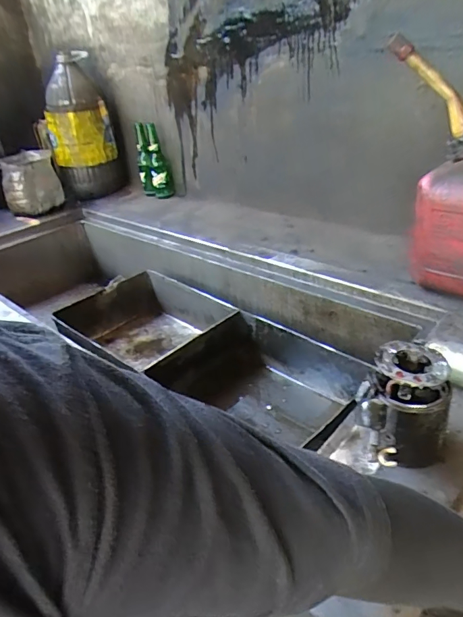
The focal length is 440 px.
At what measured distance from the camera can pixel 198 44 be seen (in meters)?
1.140

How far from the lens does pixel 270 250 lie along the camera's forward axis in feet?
3.263

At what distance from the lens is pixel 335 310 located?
2.816 ft

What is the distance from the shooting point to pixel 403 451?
0.462m

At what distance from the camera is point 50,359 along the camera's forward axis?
173 mm

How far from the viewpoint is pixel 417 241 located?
72.7cm

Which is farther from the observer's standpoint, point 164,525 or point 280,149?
point 280,149

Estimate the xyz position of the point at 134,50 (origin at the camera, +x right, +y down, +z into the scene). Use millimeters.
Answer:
(-311, -825, 1409)

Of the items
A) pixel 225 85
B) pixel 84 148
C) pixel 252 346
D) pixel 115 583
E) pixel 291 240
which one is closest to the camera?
pixel 115 583

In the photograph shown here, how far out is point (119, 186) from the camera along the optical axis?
1.582m

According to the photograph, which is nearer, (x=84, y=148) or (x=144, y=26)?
(x=144, y=26)

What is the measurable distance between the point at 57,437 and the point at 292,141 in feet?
3.769

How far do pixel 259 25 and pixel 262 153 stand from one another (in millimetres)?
302

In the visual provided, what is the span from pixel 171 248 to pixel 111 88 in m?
0.710

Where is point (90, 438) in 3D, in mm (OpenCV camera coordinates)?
(-50, 47, 158)

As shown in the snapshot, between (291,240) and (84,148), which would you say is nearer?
(291,240)

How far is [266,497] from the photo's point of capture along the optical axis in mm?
217

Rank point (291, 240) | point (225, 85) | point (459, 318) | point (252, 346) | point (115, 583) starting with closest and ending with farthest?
point (115, 583), point (459, 318), point (252, 346), point (291, 240), point (225, 85)

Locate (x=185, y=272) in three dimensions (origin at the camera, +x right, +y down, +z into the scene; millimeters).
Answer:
(-123, -96, 1172)

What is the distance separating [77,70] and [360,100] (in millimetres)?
1000

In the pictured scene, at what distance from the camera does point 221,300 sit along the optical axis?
3.279 ft

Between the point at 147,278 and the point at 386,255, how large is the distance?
1.978 ft

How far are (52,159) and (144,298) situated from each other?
0.707 metres
